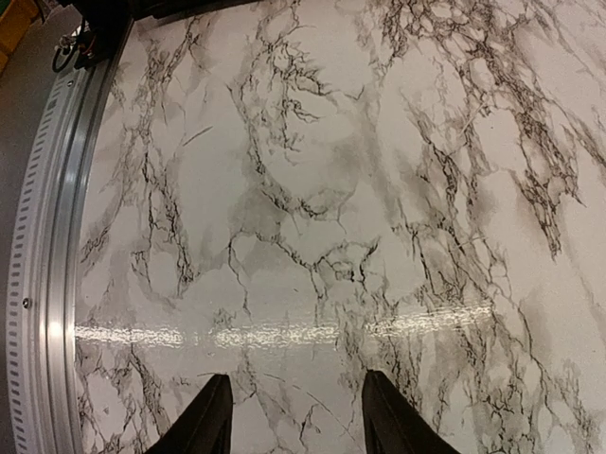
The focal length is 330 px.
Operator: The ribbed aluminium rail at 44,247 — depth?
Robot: 26.2cm
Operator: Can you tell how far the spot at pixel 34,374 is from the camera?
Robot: 22.5cm
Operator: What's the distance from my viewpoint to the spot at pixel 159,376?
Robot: 20.5cm
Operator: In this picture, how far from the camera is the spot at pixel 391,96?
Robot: 23.8cm
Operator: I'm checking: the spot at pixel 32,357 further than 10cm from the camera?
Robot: yes
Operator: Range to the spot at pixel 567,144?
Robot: 20.0cm
